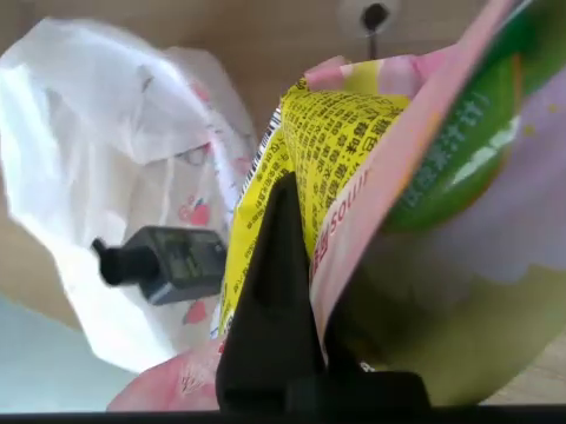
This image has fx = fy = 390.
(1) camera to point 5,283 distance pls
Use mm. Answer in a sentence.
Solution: From the lens, point 5,283 is about 569 mm away.
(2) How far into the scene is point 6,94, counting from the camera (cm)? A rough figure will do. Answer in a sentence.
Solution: Point 6,94 lies at roughly 32 cm from the camera.
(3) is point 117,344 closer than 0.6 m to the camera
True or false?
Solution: True
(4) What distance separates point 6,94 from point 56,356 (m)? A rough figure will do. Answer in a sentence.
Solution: The real-world distance between point 6,94 and point 56,356 is approximately 1.60 m.
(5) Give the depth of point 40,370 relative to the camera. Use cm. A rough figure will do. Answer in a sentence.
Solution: Measured from the camera, point 40,370 is 160 cm away.
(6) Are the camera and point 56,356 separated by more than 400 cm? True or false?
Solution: False
